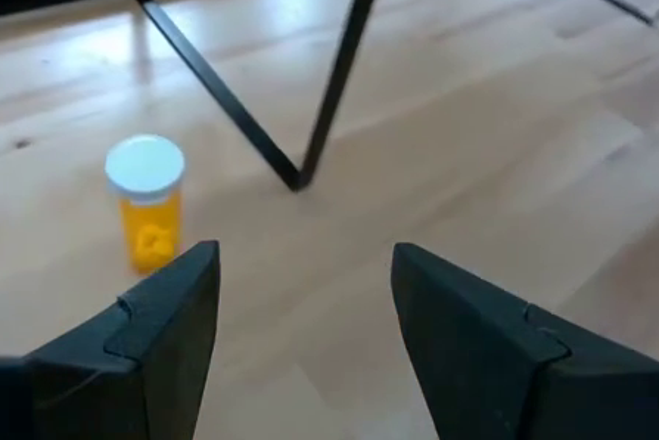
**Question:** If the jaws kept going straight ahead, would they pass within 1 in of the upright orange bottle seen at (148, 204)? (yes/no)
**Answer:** No

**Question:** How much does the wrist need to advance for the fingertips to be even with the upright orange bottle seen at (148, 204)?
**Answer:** It's 5.0 cm.

